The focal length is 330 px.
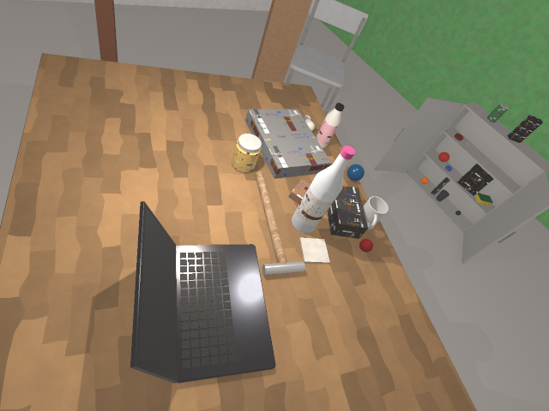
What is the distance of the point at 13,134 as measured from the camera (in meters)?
1.96

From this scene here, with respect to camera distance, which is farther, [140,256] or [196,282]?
[196,282]

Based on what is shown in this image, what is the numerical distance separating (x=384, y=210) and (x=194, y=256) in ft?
1.97

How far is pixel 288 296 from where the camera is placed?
836 millimetres

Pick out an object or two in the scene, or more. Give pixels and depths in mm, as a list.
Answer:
- mug [372,214]: 1018 mm
- box [347,214]: 990 mm
- hammer [274,235]: 908 mm
- laptop [197,308]: 740 mm

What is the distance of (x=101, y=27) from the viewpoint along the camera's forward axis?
72.09 inches

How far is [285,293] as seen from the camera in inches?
33.04

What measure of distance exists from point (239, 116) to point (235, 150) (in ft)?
0.88

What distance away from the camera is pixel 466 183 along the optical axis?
2535 mm

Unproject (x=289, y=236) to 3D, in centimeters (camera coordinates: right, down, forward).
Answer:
(4.3, 9.0, 95.1)

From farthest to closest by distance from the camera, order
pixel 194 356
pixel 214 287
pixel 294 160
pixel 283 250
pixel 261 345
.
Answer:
pixel 294 160, pixel 283 250, pixel 214 287, pixel 261 345, pixel 194 356

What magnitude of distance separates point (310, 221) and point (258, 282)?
23.1 centimetres

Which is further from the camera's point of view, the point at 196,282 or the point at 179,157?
the point at 179,157

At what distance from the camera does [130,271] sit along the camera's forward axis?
758 mm

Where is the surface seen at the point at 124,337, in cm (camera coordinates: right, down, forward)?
(-30.3, 26.9, 67.4)

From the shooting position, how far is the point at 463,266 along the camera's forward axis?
7.846 feet

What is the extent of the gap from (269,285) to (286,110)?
0.69 metres

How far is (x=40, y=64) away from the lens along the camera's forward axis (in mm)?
1080
